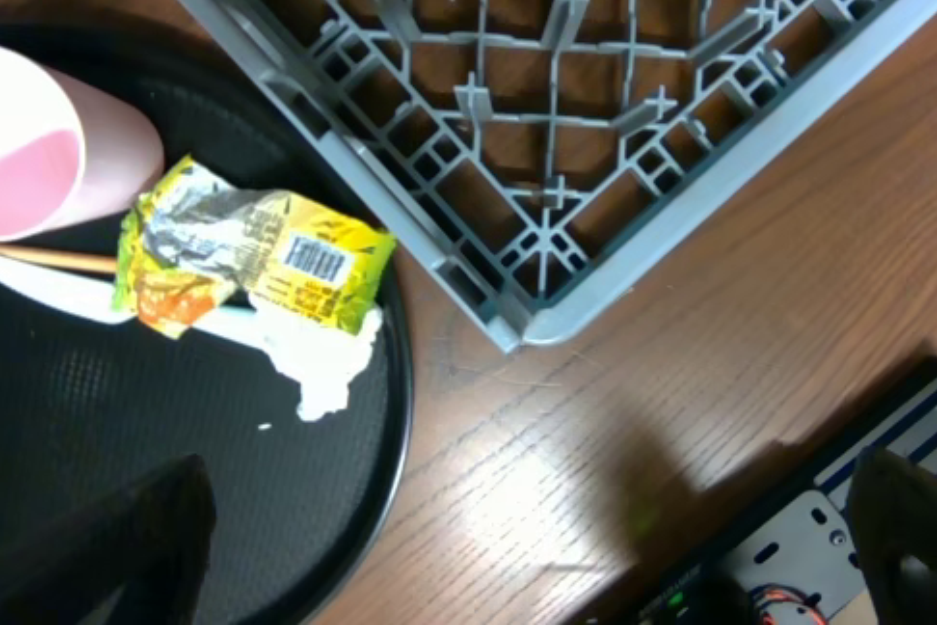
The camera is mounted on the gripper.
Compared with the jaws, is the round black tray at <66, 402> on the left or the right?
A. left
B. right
A
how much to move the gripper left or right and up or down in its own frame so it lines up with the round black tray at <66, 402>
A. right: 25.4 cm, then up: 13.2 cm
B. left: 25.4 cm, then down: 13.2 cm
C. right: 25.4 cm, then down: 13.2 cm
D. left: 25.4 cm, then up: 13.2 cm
B
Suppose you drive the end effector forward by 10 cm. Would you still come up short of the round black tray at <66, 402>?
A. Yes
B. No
A
